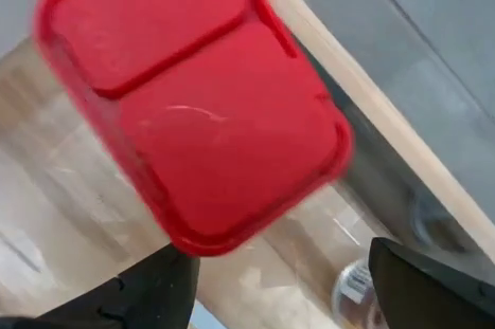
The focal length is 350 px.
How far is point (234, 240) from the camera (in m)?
0.073
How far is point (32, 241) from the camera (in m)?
0.144
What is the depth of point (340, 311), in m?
0.155
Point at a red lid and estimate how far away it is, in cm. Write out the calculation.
Location: (196, 126)
Edges: (106, 146), (281, 23)
Apparent span = √((281 − 106)² + (146 − 23)²) = 214 px
Real span ≈ 4.6 cm
Depth = focal length × real span ÷ apparent span = 350 × 4.6 ÷ 214 = 7.5 cm
